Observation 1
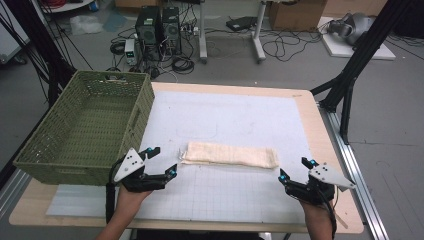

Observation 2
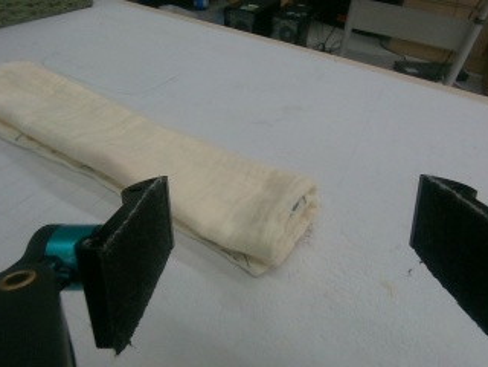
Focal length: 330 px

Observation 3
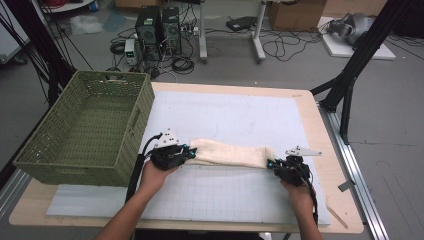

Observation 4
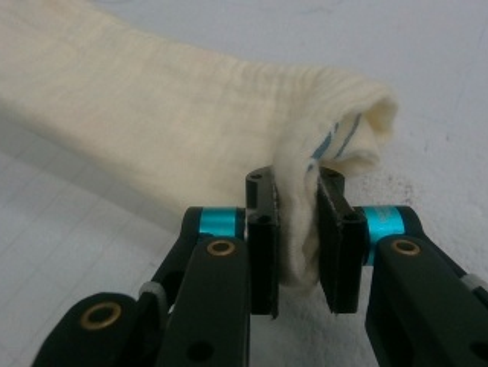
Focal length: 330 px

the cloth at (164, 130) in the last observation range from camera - 12.7 cm
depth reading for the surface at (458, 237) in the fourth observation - 10.7 cm
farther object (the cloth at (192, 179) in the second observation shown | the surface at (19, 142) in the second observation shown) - the surface at (19, 142) in the second observation shown
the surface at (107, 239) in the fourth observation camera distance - 13.1 cm
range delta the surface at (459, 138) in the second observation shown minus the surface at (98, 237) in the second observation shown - 24.2 cm
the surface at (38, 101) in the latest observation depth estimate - 15.2 cm
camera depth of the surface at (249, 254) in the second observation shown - 17.6 cm
